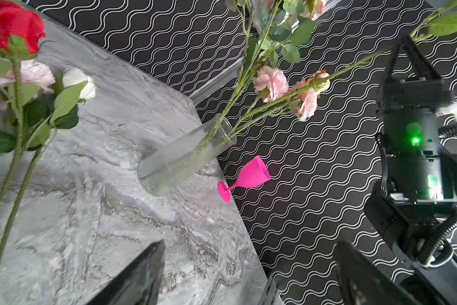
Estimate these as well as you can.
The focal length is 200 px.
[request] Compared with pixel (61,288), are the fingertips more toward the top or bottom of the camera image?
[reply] top
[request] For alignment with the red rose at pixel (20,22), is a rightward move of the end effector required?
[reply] no
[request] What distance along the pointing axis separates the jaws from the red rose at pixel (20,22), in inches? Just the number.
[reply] 7.8
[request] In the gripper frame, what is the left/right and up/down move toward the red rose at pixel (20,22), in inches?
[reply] 10.3 left, 3.4 up
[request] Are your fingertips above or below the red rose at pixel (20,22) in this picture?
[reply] below
